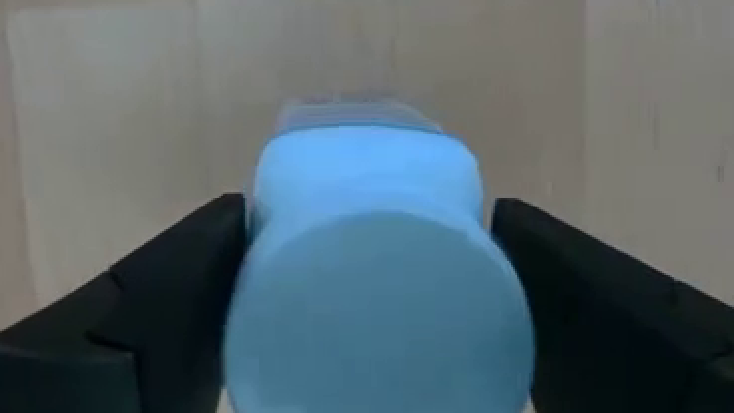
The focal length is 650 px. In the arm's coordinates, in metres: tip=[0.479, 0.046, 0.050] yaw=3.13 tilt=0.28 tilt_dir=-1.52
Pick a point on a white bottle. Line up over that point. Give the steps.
White bottle: at (371, 290)
Going straight down, the gripper lands at: (372, 228)
Offset right in the image ~ -0.002 m
Offset up in the image ~ 0.000 m
Image right, in the arm's axes = (cos(yaw), sin(yaw)) = (cos(3.13), sin(3.13)) = (-1.000, 0.012)
Image up, in the arm's axes = (-sin(yaw), cos(yaw)) = (-0.012, -1.000)
Move = offset right * image right + offset up * image up = -0.002 * (-1.000, 0.012) + 0.000 * (-0.012, -1.000) = (0.002, 0.000) m
Goal = tip + move = (0.479, 0.046) + (0.002, 0.000) = (0.481, 0.046) m
Length of the move = sqrt(0.002**2 + 0.000**2) = 0.002 m
Lined up to begin with (within 0.02 m)? 0.002 < 0.02, so yes
